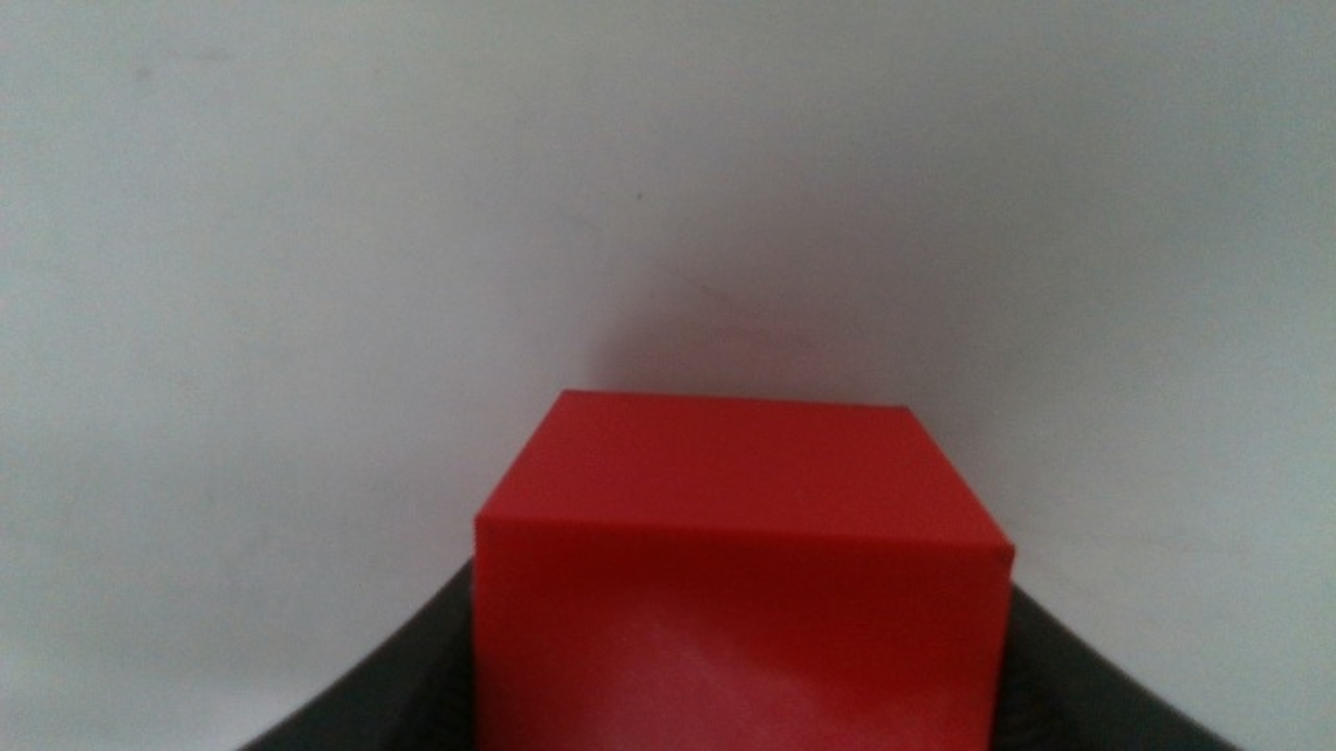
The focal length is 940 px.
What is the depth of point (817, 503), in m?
0.098
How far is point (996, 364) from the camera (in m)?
0.146
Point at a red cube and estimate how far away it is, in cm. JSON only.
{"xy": [735, 568], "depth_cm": 9.0}
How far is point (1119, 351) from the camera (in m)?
0.144
